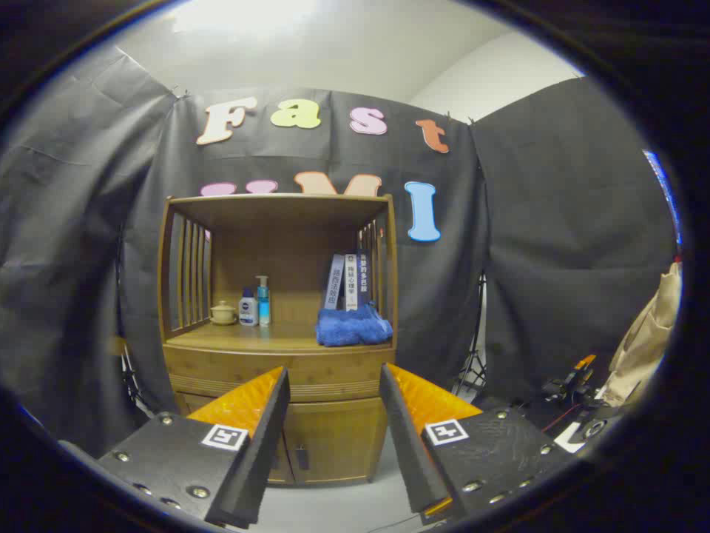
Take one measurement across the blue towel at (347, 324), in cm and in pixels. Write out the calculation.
True span ≈ 16.2 cm
Endpoints: (317, 326), (388, 322)
Span in pixels = √((388 − 317)² + (326 − 322)²) = 71 px
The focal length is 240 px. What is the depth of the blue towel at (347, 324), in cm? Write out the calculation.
Distance from the camera = focal length × true span / span in pixels = 240 × 16.2 / 71 = 54.8 cm
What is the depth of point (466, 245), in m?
1.057
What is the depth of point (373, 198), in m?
0.567
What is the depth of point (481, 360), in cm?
118.7
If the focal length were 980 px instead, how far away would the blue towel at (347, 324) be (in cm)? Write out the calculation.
Distance from the camera = focal length × true span / span in pixels = 980 × 16.2 / 71 = 223.6 cm
